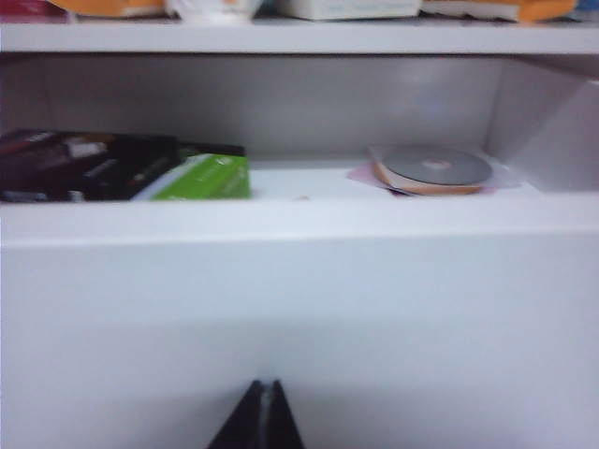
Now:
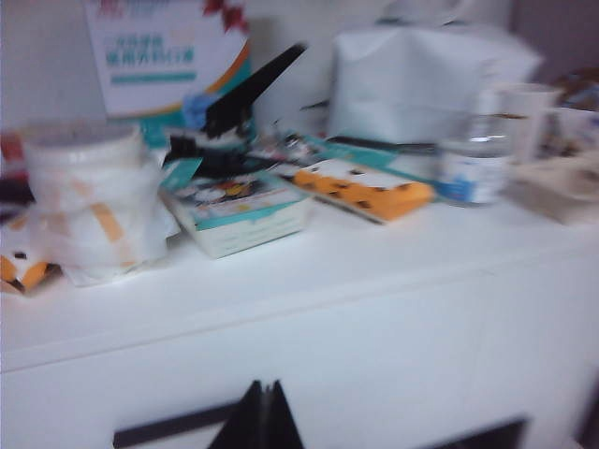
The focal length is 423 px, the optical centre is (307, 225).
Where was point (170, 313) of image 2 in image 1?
[269, 30]
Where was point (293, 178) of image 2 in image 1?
out of view
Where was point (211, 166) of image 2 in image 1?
out of view
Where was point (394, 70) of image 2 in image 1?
out of view
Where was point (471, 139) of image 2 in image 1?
out of view
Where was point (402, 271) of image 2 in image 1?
[538, 30]
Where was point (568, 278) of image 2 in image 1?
out of view
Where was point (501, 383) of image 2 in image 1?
out of view
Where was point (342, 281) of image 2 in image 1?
[463, 30]
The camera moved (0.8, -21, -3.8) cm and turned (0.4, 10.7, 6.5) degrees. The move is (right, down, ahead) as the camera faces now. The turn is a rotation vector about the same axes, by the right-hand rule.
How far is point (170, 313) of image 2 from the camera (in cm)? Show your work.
In image 1: (269, 30)
Lens distortion: small
Corrected for the turn = (269, 30) rotated by (-0.4, -10.7, -6.5) degrees = (165, 36)
Shift in y = 36 - 313 = -277 px
Pixels from centre = 36 - 225 = -189 px
Depth = (focal length · move down - pixels from centre · move ahead) / shift = (423 · (-21) - (-189) · (-3.8)) / (-277) = (-8883 - 718.2) / (-277) = -9601.2 / (-277) = 34.7 cm
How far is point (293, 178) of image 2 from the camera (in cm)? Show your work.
In image 1: out of view, so can't triangulate
Estimated depth ≈ 53.3 cm
